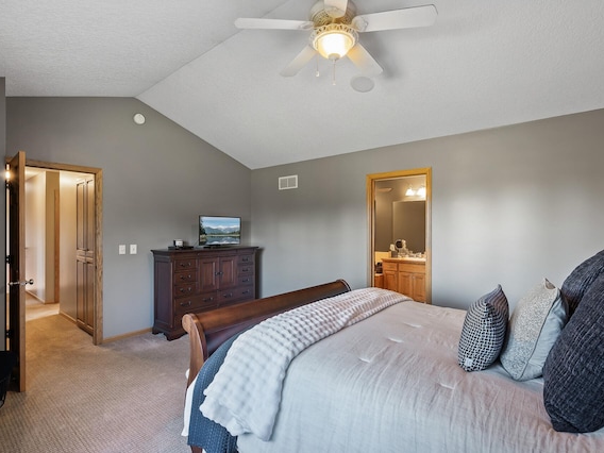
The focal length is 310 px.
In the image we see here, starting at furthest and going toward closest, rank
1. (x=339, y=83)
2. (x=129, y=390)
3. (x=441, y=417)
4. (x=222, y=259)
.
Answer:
(x=222, y=259) → (x=339, y=83) → (x=129, y=390) → (x=441, y=417)

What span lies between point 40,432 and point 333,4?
3.25 meters

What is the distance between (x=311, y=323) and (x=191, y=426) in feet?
2.58

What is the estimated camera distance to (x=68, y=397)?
2.54m

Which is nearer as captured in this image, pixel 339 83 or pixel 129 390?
pixel 129 390

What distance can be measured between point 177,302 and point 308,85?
2935 millimetres

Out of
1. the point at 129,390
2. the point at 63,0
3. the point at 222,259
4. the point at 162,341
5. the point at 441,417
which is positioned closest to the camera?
the point at 441,417

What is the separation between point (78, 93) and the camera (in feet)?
11.1

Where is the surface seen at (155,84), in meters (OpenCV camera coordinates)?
(-1.65, -1.60, 3.59)

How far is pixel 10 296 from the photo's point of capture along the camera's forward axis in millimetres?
2844

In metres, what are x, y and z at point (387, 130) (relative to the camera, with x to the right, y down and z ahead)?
(1.02, -1.14, 3.70)

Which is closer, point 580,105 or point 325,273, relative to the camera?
point 580,105

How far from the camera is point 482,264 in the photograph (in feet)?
10.9

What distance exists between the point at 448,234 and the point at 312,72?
2.30 m

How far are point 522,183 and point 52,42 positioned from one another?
4.19 metres

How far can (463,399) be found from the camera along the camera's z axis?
1116 mm

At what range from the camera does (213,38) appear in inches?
108

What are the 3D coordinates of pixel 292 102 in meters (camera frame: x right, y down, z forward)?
(-0.10, -1.40, 3.56)

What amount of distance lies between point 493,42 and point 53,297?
23.7 ft

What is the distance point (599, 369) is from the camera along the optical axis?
0.90 m

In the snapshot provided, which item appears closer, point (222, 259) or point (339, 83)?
point (339, 83)

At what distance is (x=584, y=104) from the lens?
2.76 metres

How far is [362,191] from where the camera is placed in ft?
13.9
